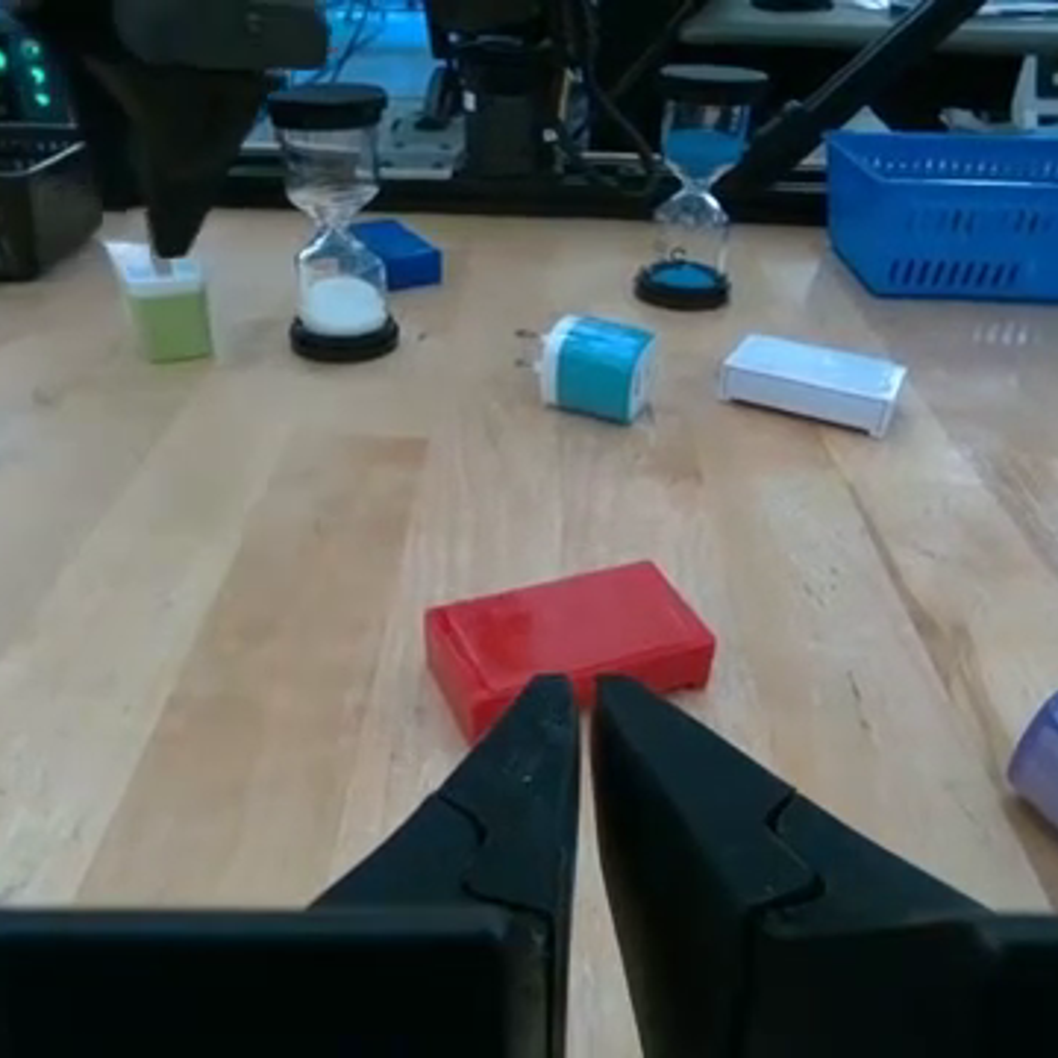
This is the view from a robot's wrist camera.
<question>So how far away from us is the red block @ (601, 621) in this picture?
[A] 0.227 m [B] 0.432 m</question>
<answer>A</answer>
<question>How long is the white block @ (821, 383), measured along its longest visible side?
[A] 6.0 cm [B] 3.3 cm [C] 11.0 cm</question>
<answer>A</answer>
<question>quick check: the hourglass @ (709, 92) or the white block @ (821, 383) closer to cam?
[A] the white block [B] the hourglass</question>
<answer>A</answer>
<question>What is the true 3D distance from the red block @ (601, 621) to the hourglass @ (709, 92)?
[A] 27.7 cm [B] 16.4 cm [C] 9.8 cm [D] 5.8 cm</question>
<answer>A</answer>
